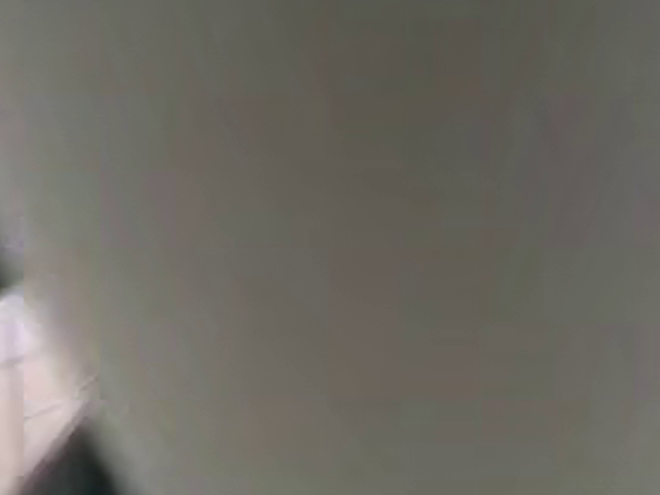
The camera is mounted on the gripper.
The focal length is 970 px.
Work out how far the spot at (265, 79) is from the camera's viewpoint. Tell me briefly.
Roughly 54 mm from the viewpoint.
What's the spatial distance between the spot at (55, 474) and the spot at (449, 46)? Tell me briefly.
I'd say 42 mm.
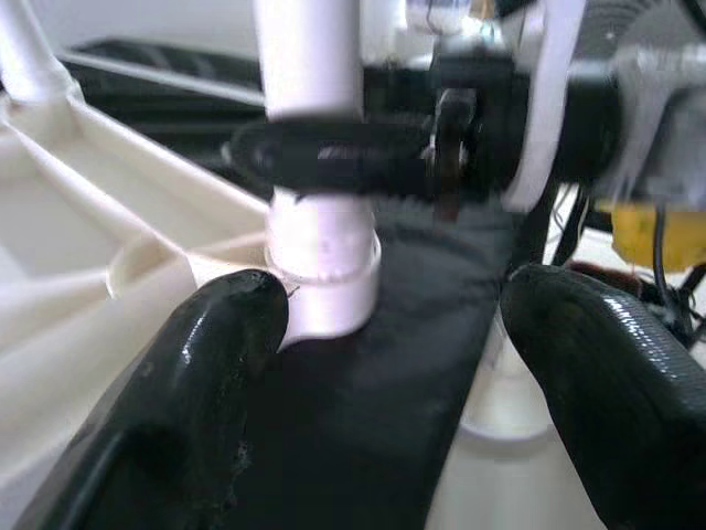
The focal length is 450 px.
Work out how far the spot at (639, 177) is from the camera's viewpoint. Tell me briefly.
Roughly 146 mm from the viewpoint.
What's the spatial distance between the spot at (525, 195) and the spot at (341, 266)? Tell me briefly.
I'd say 106 mm.
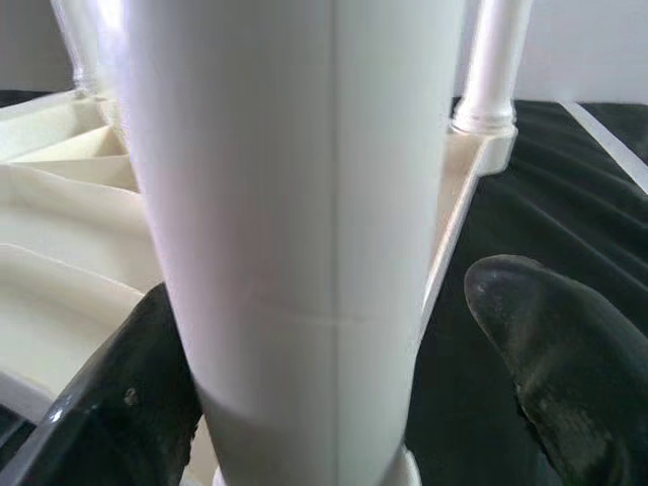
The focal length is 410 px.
Work out how far the spot at (373, 23) is from the camera's viewpoint. Tell me briefly.
Roughly 40 mm from the viewpoint.
What's the spatial distance between the spot at (172, 303) and the spot at (471, 280)? Tell me briefly.
I'd say 65 mm.
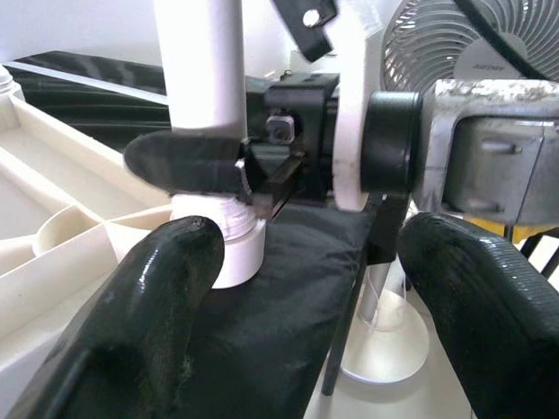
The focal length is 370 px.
Work out how far the spot at (335, 289) is from the camera's viewpoint. Tell me briefly.
Roughly 254 mm from the viewpoint.
What's the spatial distance between the spot at (1, 73) and the spot at (335, 289)? Tell me briefly.
I'd say 393 mm.
